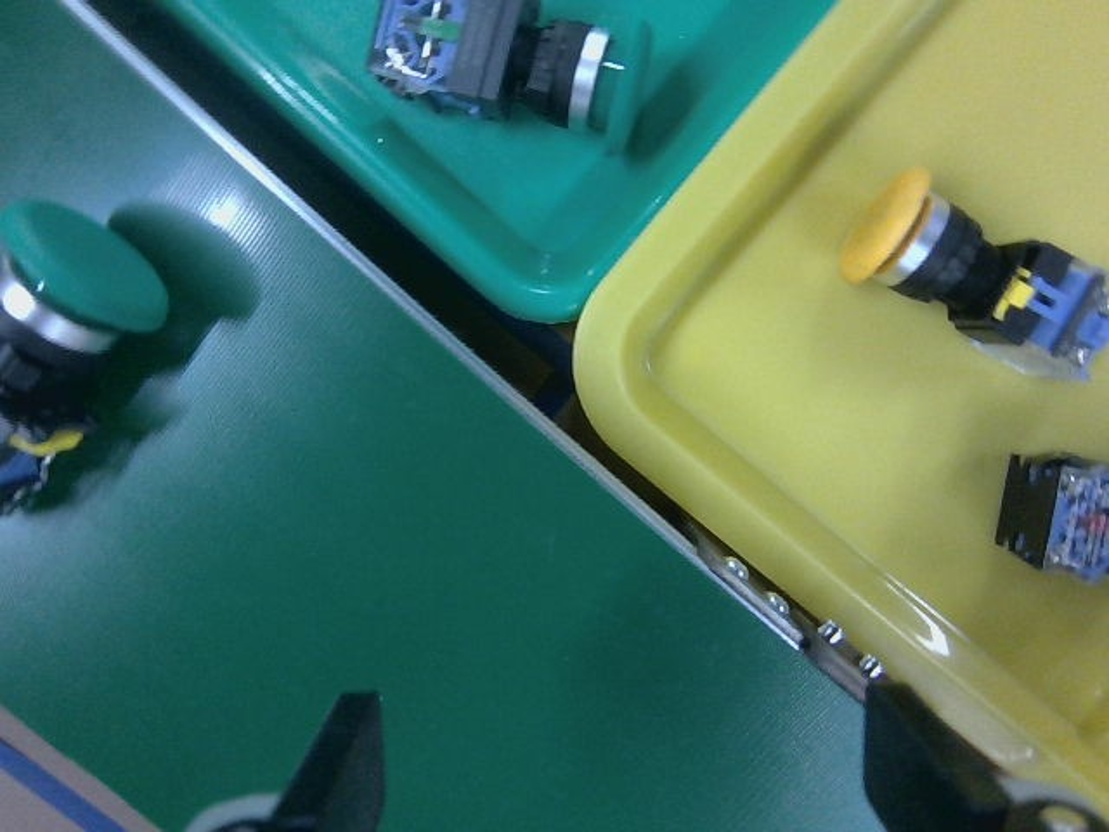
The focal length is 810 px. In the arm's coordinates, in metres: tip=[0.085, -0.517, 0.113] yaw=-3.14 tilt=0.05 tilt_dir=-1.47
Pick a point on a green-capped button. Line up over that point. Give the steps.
Green-capped button: pixel (78, 267)
Going straight down, the gripper lands at: (605, 629)
Offset right in the image: about -0.117 m
Offset up in the image: about 0.092 m
Image right, in the arm's axes = (cos(yaw), sin(yaw)) = (cos(-3.14), sin(-3.14)) = (-1.000, -0.002)
Image up, in the arm's axes = (-sin(yaw), cos(yaw)) = (0.002, -1.000)
Move = offset right * image right + offset up * image up = -0.117 * (-1.000, -0.002) + 0.092 * (0.002, -1.000) = (0.117, -0.092) m
Target = tip + move = (0.085, -0.517) + (0.117, -0.092) = (0.202, -0.609) m
Length of the move = sqrt(0.117^2 + (-0.092)^2) = 0.149 m
Lined up to begin with (within 0.02 m)? 0.149 >= 0.02, so no
